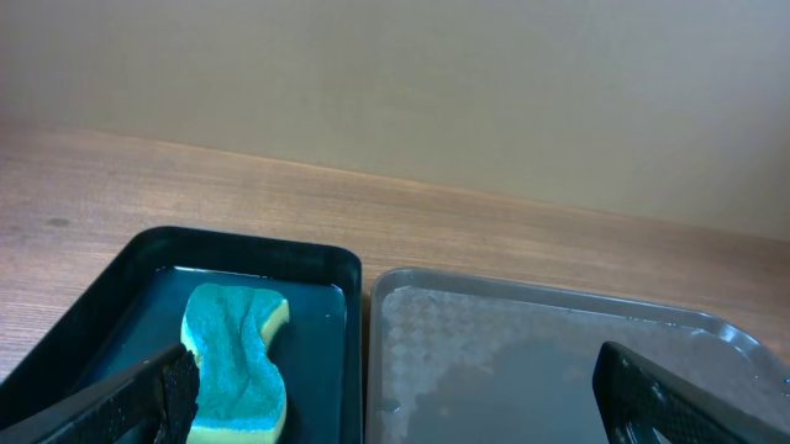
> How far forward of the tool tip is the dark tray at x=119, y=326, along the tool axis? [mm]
153
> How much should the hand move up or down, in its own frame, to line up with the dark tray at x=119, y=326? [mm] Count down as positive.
121
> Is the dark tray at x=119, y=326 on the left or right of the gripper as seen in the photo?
left
